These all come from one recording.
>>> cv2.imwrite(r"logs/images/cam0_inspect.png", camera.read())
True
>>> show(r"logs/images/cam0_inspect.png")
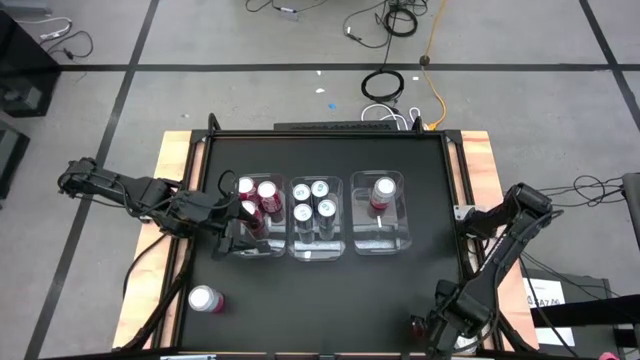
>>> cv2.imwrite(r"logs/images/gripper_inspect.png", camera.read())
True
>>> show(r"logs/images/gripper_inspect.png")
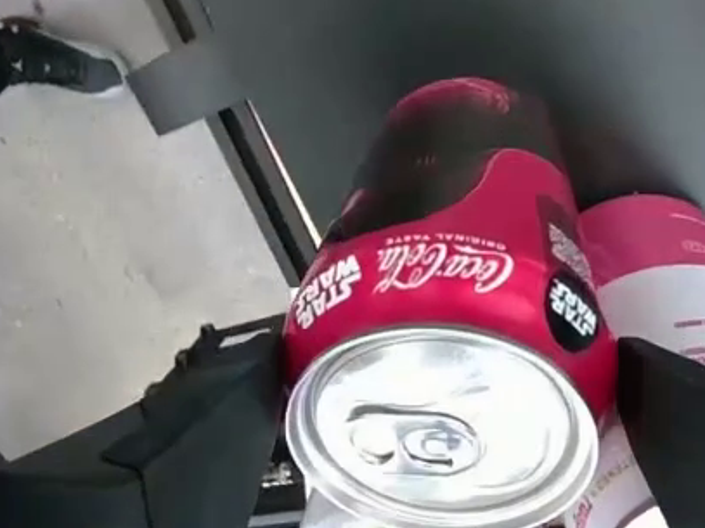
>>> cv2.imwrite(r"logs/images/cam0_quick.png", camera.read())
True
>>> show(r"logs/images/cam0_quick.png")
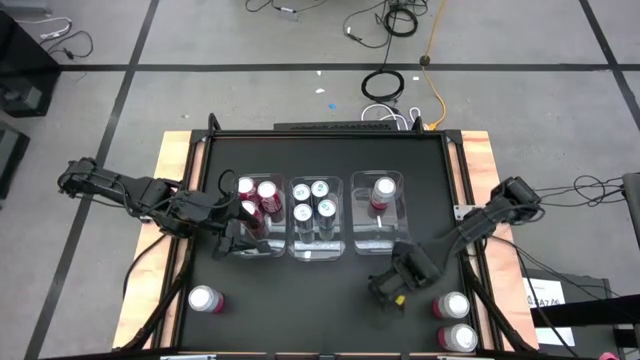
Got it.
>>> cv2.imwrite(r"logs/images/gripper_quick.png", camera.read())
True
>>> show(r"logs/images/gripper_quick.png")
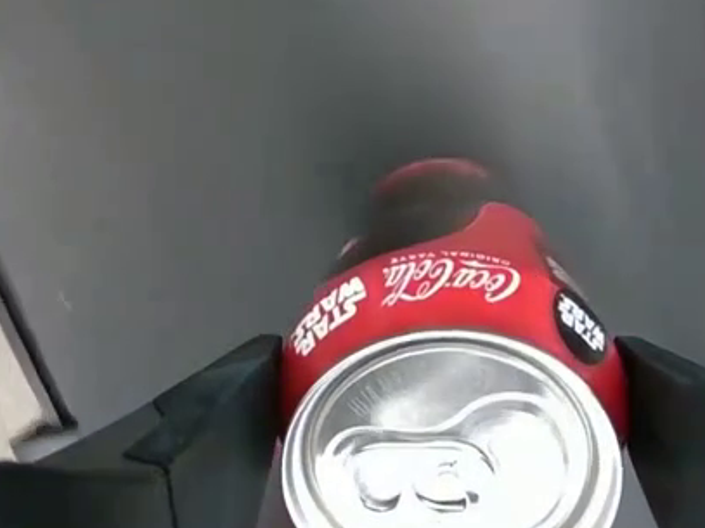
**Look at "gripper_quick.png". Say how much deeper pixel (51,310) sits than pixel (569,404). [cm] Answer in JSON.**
{"estimate_cm": 16.4}

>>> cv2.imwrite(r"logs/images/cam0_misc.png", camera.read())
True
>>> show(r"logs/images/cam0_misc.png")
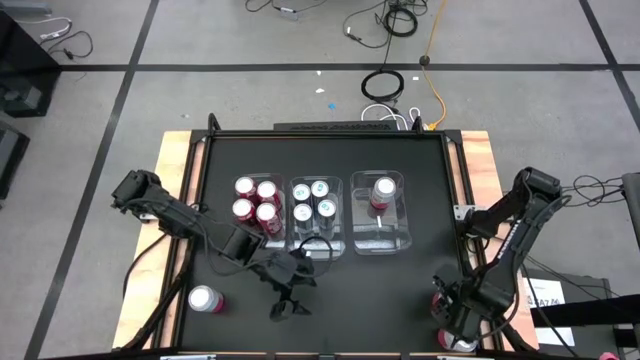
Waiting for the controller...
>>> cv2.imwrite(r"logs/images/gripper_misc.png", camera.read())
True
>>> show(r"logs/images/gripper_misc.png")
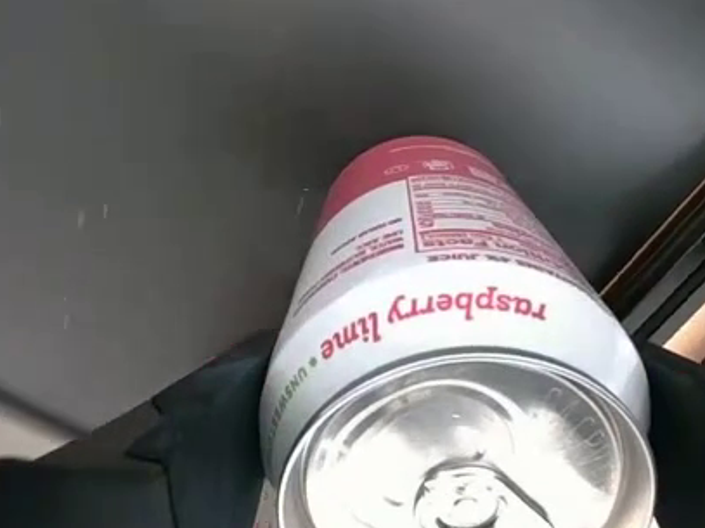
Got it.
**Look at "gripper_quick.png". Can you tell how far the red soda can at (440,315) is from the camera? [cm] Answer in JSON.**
{"estimate_cm": 8.7}

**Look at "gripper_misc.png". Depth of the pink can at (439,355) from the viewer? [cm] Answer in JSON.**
{"estimate_cm": 7.6}

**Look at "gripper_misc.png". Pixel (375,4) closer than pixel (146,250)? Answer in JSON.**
{"estimate": true}

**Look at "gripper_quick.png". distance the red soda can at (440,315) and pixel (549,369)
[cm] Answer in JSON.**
{"estimate_cm": 1.9}

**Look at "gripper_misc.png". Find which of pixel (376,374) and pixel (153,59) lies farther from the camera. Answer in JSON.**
{"estimate": "pixel (153,59)"}

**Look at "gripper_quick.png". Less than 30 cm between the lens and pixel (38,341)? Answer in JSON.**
{"estimate": true}

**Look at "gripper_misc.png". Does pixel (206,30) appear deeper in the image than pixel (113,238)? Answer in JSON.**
{"estimate": false}

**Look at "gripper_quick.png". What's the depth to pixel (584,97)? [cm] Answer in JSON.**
{"estimate_cm": 19.0}

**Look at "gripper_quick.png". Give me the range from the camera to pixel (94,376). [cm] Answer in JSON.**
{"estimate_cm": 25.4}

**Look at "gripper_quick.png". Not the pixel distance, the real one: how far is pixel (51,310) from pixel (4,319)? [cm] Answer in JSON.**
{"estimate_cm": 2.3}

